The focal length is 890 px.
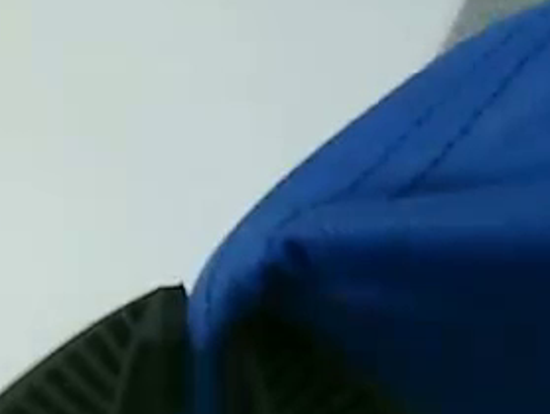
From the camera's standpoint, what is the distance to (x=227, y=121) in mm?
387

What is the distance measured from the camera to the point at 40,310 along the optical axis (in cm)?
39.7

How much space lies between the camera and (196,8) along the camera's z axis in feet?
1.188

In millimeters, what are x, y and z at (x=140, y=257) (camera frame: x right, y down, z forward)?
(-60, 23, 402)

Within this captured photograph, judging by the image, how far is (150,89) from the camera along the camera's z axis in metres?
0.375

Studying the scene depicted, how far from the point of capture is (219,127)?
1.272 ft

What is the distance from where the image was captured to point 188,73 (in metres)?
0.375

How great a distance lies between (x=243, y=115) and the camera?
0.387 meters

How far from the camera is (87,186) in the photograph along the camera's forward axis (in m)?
0.383

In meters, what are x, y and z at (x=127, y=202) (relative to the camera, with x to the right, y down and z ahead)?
(-0.066, -0.002, 0.394)

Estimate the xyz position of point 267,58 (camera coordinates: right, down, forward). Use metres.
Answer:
(-0.003, -0.064, 0.379)

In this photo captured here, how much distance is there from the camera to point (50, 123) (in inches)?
14.59
